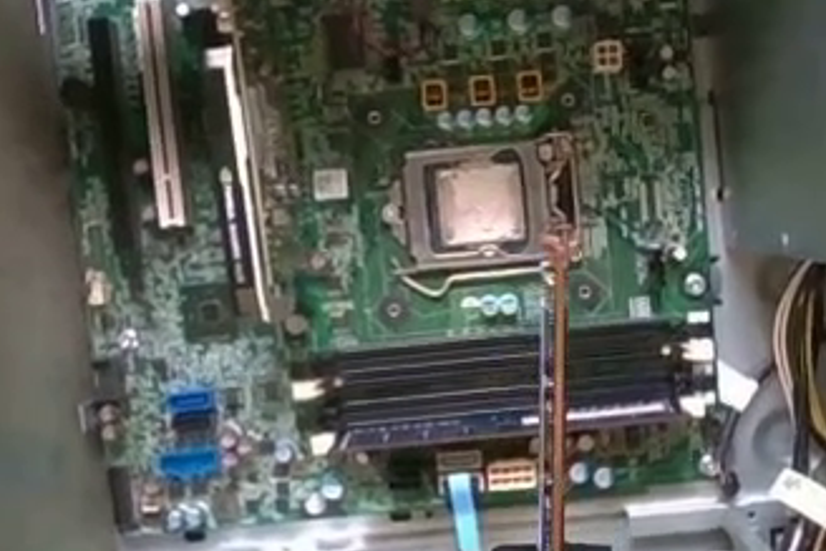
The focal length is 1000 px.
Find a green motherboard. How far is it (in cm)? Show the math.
Location: (444, 96)
Opposite edges: (75, 212), (697, 156)
Size in the image = √((697 - 75)² + (212 - 156)²) = 625 px
Actual size ≈ 24.2 cm
Distance = focal length · actual size / size in the image = 1000 · 24.2 / 625 = 38.7 cm
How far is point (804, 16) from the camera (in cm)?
28.5
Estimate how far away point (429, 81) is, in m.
0.378
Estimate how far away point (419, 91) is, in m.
0.384
